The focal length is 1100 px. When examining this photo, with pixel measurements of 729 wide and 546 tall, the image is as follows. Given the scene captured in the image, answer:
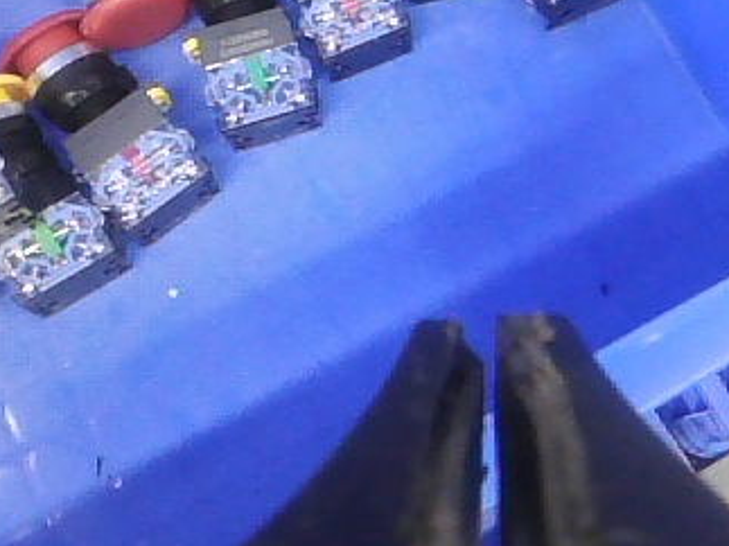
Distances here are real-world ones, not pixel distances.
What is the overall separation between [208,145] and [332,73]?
50 millimetres

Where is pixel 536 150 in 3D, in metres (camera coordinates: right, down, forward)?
(0.061, -0.044, 0.391)

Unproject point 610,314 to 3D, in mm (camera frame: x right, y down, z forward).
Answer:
(84, 15, 378)

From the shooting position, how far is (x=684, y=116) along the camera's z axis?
388mm

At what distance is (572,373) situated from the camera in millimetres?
109

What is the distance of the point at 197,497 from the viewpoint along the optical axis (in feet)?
1.23

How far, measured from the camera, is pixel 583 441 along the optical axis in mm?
94

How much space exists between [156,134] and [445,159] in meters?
0.10

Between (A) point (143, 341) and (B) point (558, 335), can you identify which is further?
(A) point (143, 341)

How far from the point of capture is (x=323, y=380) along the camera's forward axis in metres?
0.38

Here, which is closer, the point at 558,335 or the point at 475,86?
the point at 558,335

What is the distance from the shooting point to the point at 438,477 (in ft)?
0.32

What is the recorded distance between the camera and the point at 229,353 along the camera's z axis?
0.38 meters

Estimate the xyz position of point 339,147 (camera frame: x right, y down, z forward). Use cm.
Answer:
(-0.9, -4.4, 39.5)

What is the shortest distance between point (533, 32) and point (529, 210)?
6.8cm

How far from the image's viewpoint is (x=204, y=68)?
0.38m

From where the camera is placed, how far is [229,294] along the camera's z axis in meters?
0.39

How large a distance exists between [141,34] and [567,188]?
0.16 metres

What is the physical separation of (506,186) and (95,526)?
0.17m

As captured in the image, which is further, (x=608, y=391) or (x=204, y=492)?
(x=204, y=492)

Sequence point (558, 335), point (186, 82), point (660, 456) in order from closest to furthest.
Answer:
point (660, 456) < point (558, 335) < point (186, 82)

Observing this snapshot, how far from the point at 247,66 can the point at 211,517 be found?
0.480 feet

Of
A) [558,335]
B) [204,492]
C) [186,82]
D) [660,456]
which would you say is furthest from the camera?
[186,82]
